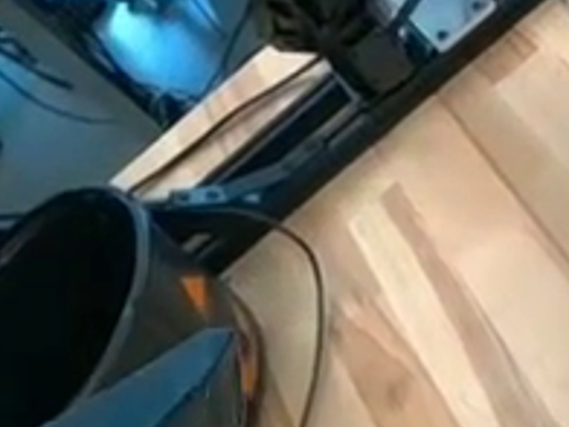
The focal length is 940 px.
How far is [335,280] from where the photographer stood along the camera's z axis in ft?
1.994

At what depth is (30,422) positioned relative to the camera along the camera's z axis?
60.6 cm

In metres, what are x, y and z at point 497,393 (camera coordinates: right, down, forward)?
(0.112, 0.094, 0.483)

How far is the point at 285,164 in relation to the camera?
2.165 ft

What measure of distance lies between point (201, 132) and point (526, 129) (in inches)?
12.02

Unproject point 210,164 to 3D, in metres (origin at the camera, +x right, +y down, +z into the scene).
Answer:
(-0.055, -0.039, 0.756)

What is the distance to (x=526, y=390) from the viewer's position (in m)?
0.474

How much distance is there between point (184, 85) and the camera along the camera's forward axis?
258.4cm

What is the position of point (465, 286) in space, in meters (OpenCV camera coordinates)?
(0.105, 0.042, 0.536)

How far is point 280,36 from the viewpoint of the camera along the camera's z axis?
23.66 inches

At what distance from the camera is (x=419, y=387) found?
51.9cm

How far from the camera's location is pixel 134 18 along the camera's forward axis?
3003mm

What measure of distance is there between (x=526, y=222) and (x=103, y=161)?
2.218m

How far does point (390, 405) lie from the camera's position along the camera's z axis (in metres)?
0.524

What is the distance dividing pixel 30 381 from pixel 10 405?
1.9 cm
